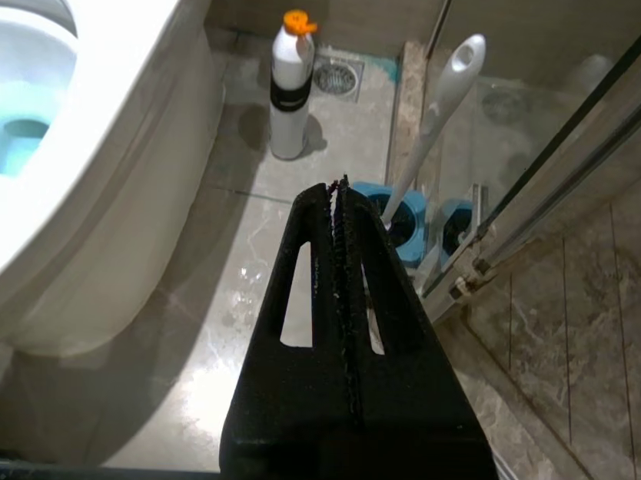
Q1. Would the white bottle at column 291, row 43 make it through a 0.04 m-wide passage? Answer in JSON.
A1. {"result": false}

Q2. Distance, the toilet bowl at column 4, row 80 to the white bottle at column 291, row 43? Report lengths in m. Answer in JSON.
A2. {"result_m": 0.345}

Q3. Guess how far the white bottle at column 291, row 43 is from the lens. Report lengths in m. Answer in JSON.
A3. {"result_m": 0.644}

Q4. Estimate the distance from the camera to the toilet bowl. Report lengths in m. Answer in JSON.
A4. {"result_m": 0.562}

